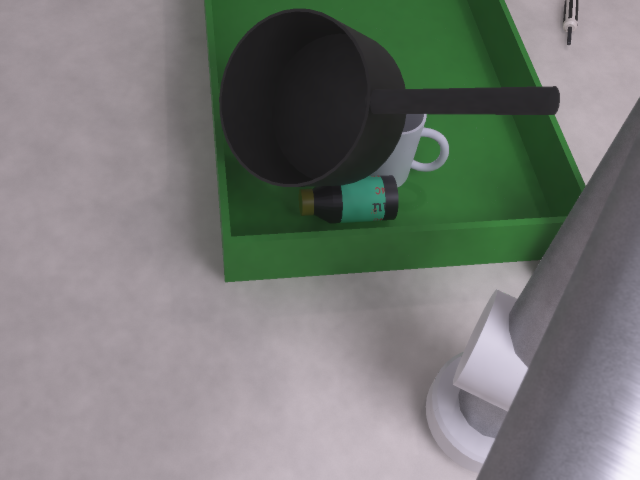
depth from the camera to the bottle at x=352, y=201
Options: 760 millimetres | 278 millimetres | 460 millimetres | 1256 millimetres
760 millimetres
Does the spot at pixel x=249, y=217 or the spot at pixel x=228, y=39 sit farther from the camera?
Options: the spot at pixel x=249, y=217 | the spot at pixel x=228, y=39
the spot at pixel x=228, y=39
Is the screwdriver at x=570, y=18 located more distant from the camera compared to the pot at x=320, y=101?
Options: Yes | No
Yes
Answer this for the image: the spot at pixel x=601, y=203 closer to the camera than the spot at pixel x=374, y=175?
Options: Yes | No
Yes
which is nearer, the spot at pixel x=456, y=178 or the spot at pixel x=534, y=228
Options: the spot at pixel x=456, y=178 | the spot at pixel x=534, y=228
the spot at pixel x=534, y=228
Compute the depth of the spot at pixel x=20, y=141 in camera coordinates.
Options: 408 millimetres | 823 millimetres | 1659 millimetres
823 millimetres
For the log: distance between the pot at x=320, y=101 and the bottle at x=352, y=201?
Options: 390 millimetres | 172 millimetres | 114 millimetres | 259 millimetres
114 millimetres
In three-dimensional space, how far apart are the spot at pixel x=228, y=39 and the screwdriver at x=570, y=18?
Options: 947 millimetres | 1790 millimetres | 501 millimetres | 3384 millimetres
501 millimetres
